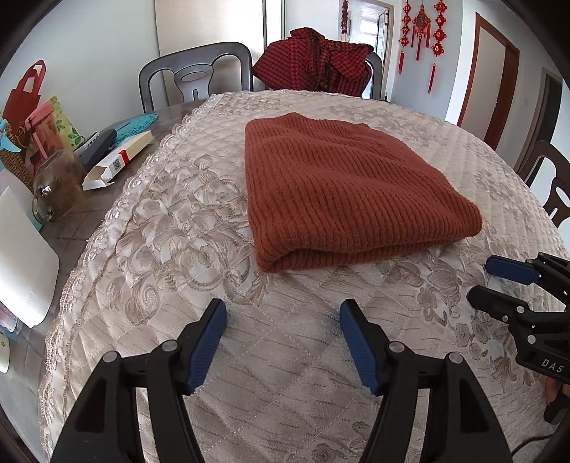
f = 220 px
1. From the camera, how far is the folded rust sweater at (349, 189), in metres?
0.125 metres.
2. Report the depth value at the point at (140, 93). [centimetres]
51.5 centimetres.
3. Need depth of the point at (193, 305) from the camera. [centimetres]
12.7 centimetres.
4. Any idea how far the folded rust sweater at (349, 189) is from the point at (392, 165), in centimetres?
5.9 centimetres.
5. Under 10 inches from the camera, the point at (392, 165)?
Yep.
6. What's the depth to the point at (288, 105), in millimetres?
384 millimetres.
